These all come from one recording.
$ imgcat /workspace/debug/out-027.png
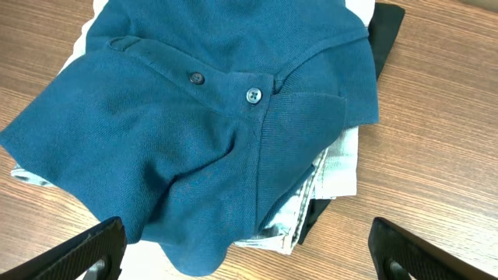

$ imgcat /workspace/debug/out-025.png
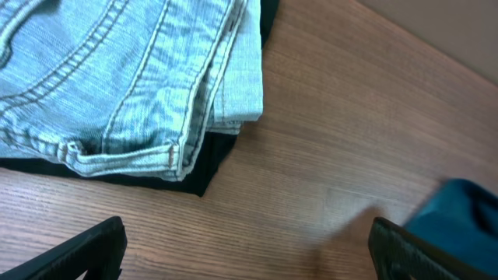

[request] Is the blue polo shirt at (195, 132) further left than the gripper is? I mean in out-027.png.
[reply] yes
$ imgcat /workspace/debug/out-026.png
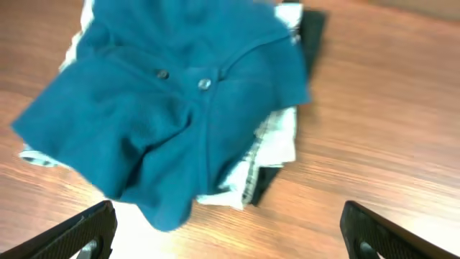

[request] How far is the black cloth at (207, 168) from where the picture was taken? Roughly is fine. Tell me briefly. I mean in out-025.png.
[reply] Close to 8 inches.
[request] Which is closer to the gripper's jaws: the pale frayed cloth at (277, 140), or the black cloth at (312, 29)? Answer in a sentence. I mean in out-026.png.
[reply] The pale frayed cloth, it's closer.
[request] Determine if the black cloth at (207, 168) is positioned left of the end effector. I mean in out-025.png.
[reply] yes
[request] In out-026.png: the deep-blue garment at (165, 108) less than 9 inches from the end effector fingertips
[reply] yes
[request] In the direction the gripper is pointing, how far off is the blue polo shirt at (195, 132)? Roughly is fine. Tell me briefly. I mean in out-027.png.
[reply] Approximately 3 inches.
